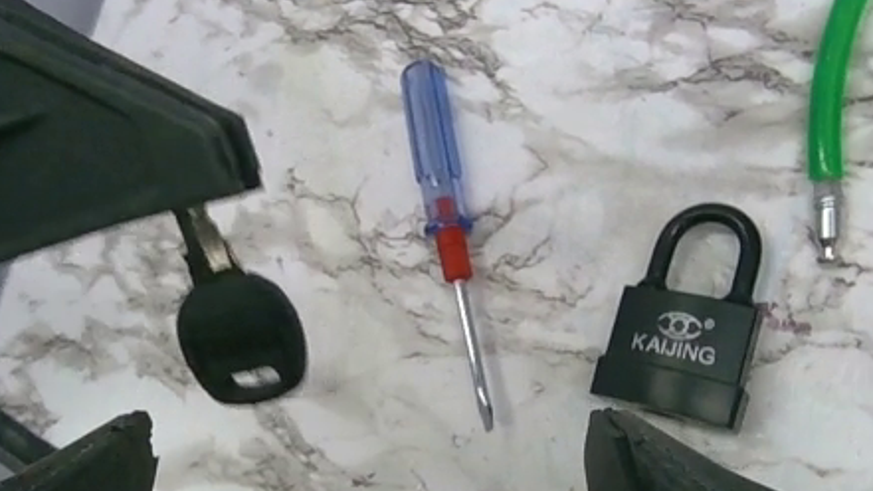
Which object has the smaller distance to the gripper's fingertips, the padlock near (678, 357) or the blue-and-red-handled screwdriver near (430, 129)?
padlock
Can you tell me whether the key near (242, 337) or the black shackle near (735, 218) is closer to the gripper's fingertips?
key
